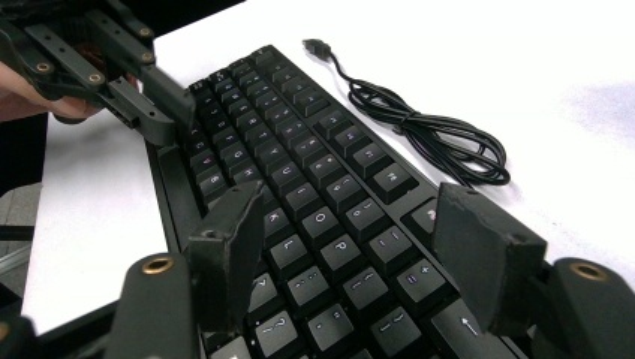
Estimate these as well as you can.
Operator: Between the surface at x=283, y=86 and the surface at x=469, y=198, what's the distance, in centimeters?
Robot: ~17.8 cm
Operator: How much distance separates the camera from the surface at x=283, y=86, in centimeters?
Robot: ~23.5 cm
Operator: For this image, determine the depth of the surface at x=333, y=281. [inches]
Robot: ~5.3 in
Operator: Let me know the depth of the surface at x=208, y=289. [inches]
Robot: ~2.6 in
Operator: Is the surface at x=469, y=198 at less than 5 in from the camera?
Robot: yes
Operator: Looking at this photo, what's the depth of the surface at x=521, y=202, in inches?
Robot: ~6.2 in
